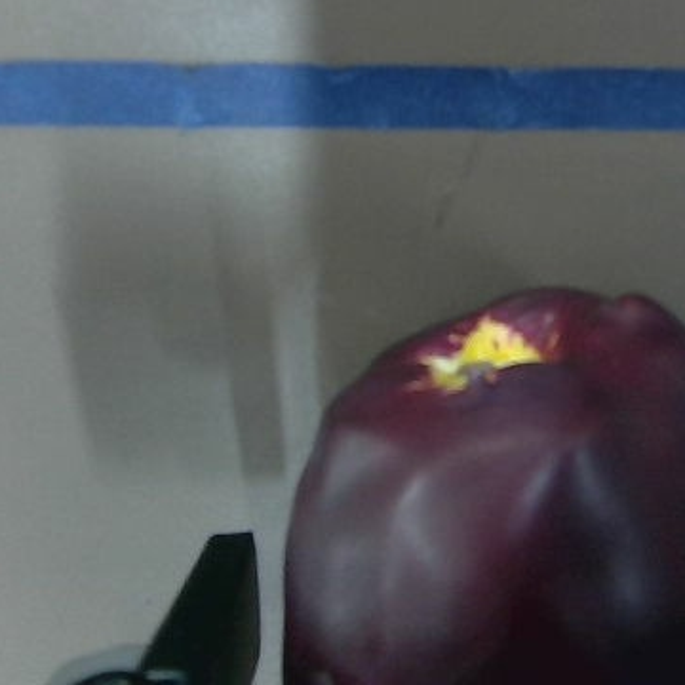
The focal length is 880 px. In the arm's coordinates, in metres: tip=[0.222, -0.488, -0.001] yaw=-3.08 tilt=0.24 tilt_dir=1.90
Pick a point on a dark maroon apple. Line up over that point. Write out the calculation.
Dark maroon apple: at (537, 503)
Where the gripper would land: (516, 526)
Gap right in the image ≈ -0.003 m
Gap up in the image ≈ 0.041 m
Image right, in the arm's axes = (cos(yaw), sin(yaw)) = (cos(-3.08), sin(-3.08)) = (-0.998, -0.062)
Image up, in the arm's axes = (-sin(yaw), cos(yaw)) = (0.062, -0.998)
Move = gap right × image right + gap up × image up = -0.003 × (-0.998, -0.062) + 0.041 × (0.062, -0.998) = (0.006, -0.041) m
Goal = tip + move = (0.222, -0.488) + (0.006, -0.041) = (0.228, -0.529) m
Length of the move = √(0.006² + (-0.041)²) = 0.041 m
Lined up to begin with (within 0.02 m)? 0.041 ≥ 0.02, so no
